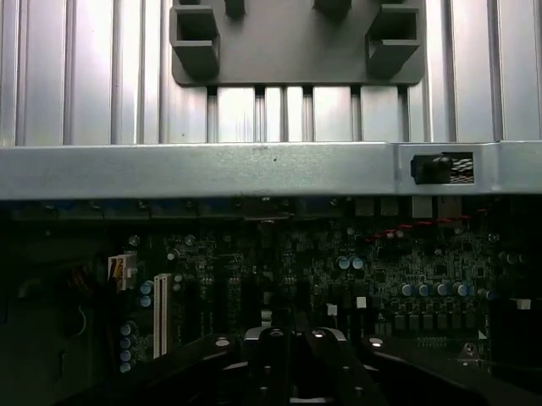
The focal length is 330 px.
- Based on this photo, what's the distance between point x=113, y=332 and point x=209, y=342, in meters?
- ~0.171 m
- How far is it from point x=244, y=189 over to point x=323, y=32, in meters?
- ~0.233 m
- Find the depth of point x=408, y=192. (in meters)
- ~0.103 m
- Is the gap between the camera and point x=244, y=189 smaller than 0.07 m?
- no
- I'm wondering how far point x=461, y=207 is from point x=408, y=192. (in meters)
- ~0.147 m
